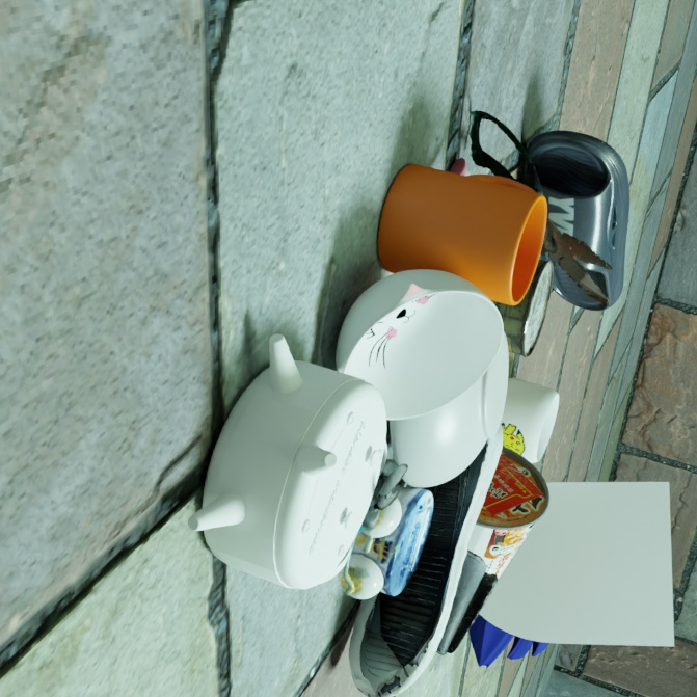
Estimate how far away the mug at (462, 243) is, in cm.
66.9
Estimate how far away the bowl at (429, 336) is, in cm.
63.2
